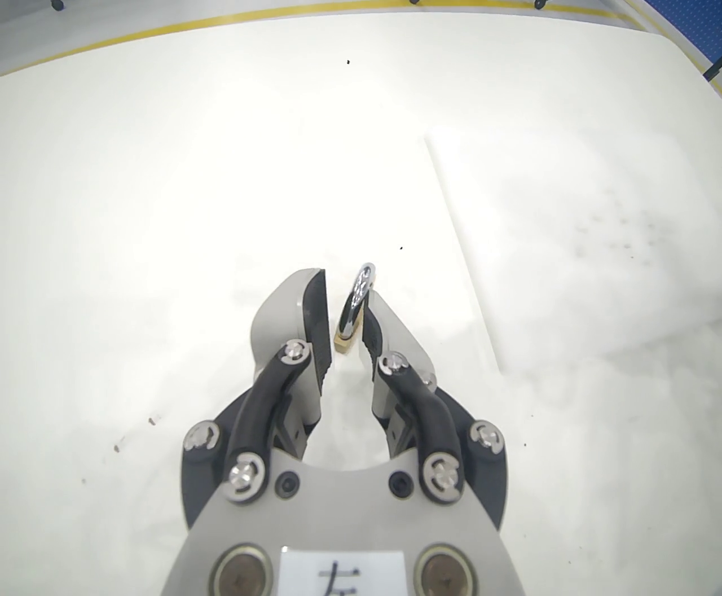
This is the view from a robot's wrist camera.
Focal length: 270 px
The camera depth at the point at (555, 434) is 0.170 m.
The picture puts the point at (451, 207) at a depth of 0.205 m.
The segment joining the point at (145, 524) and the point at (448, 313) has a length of 0.219 m.
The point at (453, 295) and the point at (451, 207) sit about 0.070 m from each other.
